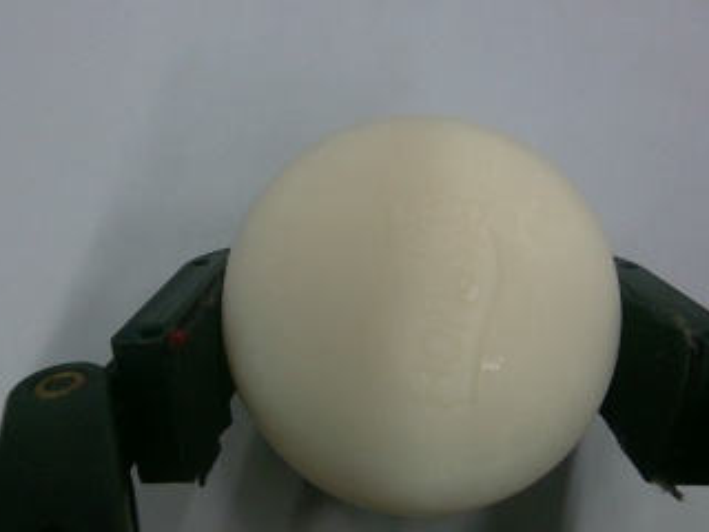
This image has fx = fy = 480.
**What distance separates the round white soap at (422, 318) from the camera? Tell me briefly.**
About 2.6 in from the camera.

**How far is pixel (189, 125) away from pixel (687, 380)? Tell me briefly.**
approx 4.7 in

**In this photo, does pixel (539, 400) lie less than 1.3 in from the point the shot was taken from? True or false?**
False.

